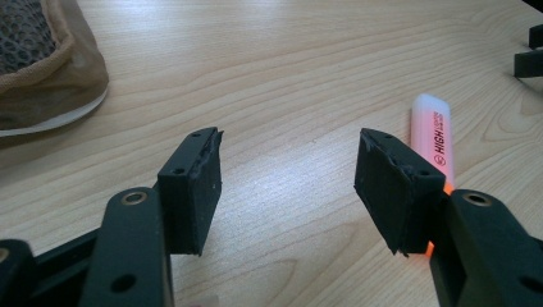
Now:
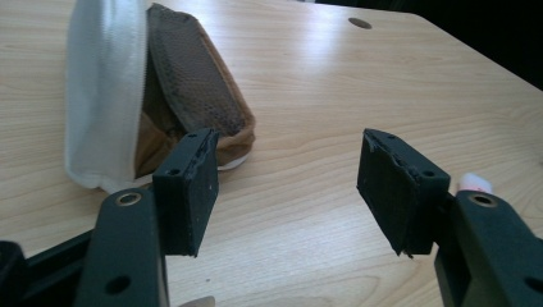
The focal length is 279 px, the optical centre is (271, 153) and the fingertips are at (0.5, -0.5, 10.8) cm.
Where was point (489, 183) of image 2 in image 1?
[447, 104]
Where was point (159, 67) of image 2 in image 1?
out of view
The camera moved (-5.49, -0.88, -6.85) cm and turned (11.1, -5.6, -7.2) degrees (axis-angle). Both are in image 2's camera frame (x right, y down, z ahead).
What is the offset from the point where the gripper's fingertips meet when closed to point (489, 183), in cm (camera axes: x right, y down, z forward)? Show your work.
In image 1: (447, 104)
Lens distortion: small
Without the rotation = (447, 104) rotated by (-11.1, 5.6, 7.2) degrees = (488, 182)
Disparity in x = 488 − 489 = -1 px, too small to triangulate
Depth ≈ 25.9 cm
Right of the camera ≈ 20.5 cm
Down from the camera ≈ 2.8 cm
Offset = (right, down, depth) − fingertips = (20.5, 2.8, 25.9) − (0.5, -0.5, 10.8) = (20.0, 3.3, 15.1) cm
If I closed now, would that point be between the fingertips? no
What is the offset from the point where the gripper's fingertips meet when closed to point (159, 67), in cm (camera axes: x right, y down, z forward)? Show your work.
In image 1: out of view, so can't triangulate
Depth ≈ 18.6 cm
Right of the camera = (x − centre x) × depth ÷ focal length = (159 − 271) × 18.6 ÷ 279 = -7.5 cm
Down from the camera = (y − centre y) × depth ÷ focal length = (67 − 153) × 18.6 ÷ 279 = -5.7 cm
Offset = (right, down, depth) − fingertips = (-7.5, -5.7, 18.6) − (0.5, -0.5, 10.8) = (-8.0, -5.2, 7.8) cm
If I closed now, would that point be between the fingertips? no
